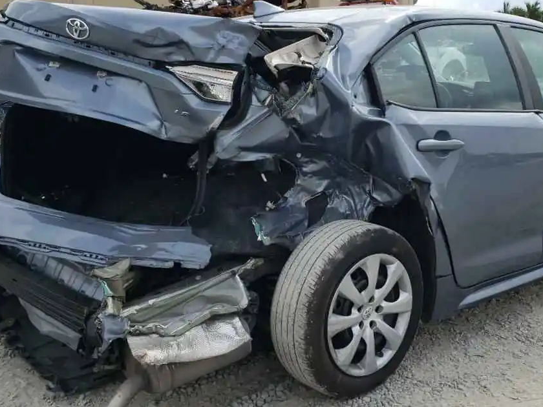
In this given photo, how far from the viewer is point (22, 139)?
10.5 ft

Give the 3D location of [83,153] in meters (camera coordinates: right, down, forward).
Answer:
(-0.94, -0.25, 3.40)

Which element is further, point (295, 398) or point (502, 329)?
point (502, 329)

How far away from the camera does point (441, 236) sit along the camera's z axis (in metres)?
2.96

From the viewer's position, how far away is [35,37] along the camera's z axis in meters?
2.58

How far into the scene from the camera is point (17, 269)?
287 cm

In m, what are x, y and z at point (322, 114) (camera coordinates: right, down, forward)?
(0.21, -0.37, 2.71)

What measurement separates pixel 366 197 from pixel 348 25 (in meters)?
0.80

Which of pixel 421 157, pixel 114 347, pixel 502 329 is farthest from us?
pixel 502 329

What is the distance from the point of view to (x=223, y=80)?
2559mm

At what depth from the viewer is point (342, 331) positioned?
8.92 feet

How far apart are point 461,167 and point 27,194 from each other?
2.04 m

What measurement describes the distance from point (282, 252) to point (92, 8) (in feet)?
3.95

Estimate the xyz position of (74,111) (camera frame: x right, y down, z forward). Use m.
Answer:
(-0.72, -0.34, 2.51)

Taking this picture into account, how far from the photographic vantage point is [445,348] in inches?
130

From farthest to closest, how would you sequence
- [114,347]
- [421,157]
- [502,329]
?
[502,329] > [421,157] > [114,347]

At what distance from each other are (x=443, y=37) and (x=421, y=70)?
280mm

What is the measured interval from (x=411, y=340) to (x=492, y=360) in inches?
20.4

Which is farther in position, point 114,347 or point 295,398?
point 295,398

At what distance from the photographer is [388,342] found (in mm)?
2850

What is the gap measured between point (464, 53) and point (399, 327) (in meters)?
1.44

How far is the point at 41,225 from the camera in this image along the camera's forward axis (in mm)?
2630
